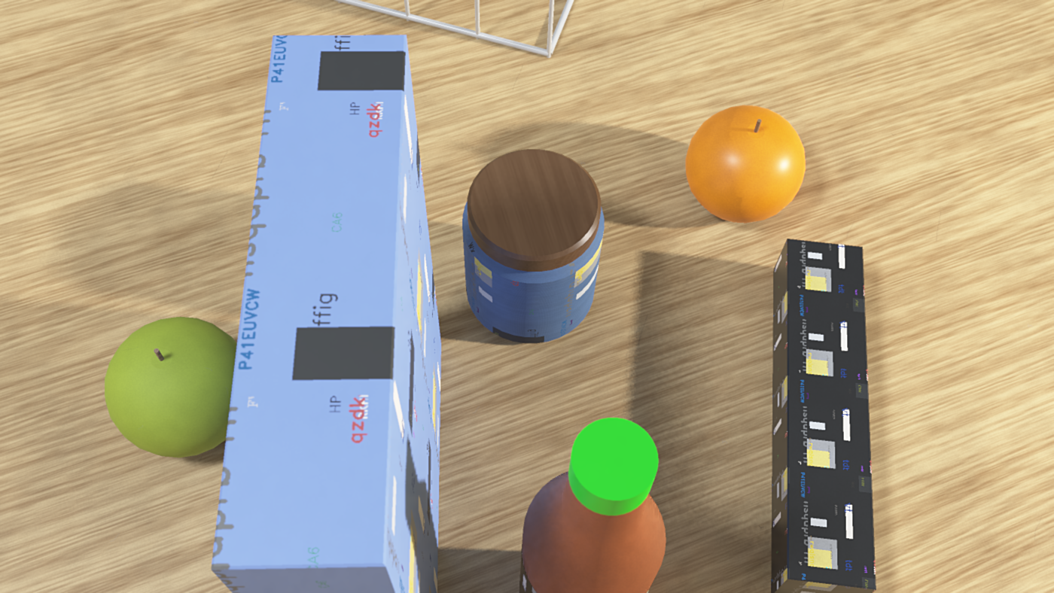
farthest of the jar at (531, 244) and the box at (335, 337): The jar.
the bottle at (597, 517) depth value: 38.4 cm.
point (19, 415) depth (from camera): 61.9 cm.
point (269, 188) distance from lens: 37.5 cm.
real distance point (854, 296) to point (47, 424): 46.9 cm.
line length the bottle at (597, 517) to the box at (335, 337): 11.5 cm.
